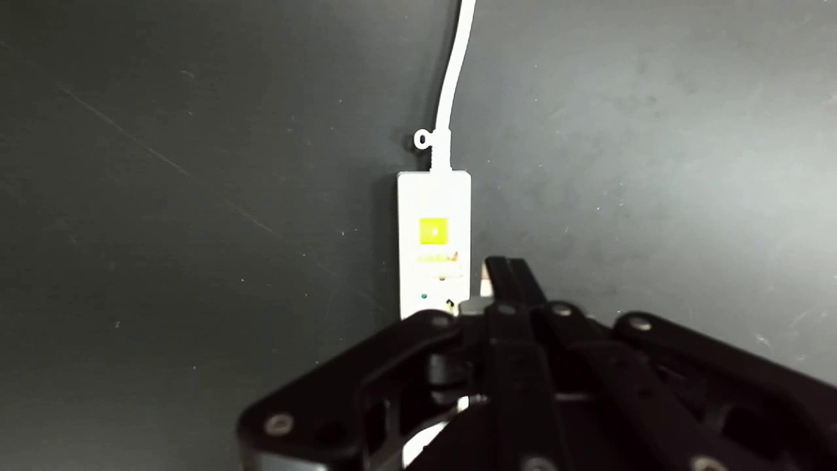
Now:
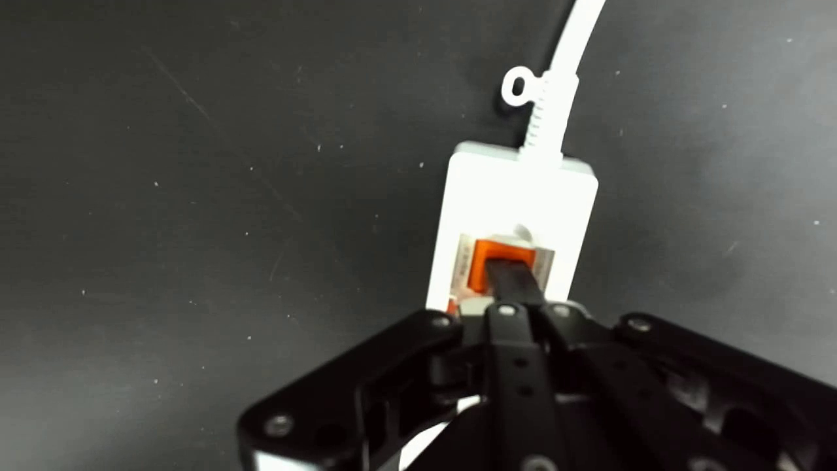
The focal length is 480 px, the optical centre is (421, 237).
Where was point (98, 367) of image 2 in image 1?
[208, 422]
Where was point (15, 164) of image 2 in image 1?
[137, 294]
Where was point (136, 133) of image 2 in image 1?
[225, 253]
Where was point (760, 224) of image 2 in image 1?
[576, 216]
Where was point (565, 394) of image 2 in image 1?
on the gripper
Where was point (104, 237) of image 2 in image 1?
[208, 326]
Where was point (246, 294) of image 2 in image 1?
[311, 335]
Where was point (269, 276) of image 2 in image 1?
[324, 318]
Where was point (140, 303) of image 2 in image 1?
[237, 363]
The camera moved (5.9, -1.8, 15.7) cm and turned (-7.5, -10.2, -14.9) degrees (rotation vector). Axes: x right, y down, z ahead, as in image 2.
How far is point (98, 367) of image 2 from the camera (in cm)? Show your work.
In image 1: (208, 422)
Lens distortion: small
With the camera's turn undone = (208, 422) rotated by (7.5, 10.2, 14.9) degrees = (280, 300)
Shift in x = 280 - 98 = 182 px
Pixels from centre = 280 - 421 = -141 px
Depth = (focal length * move right - pixels from centre * move ahead) / shift = (480 * 5.9 - (-141) * 15.7) / 182 = (2832 - (-2213.7)) / 182 = 5045.7 / 182 = 27.7 cm
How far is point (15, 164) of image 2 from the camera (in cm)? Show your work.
In image 1: (137, 294)
Lens distortion: small
With the camera's turn undone = (137, 294) rotated by (7.5, 10.2, 14.9) degrees = (244, 171)
Shift in x = 244 - 15 = 229 px
Pixels from centre = 244 - 421 = -177 px
Depth = (focal length * move right - pixels from centre * move ahead) / shift = (480 * 5.9 - (-177) * 15.7) / 229 = (2832 - (-2778.9)) / 229 = 5610.9 / 229 = 24.5 cm
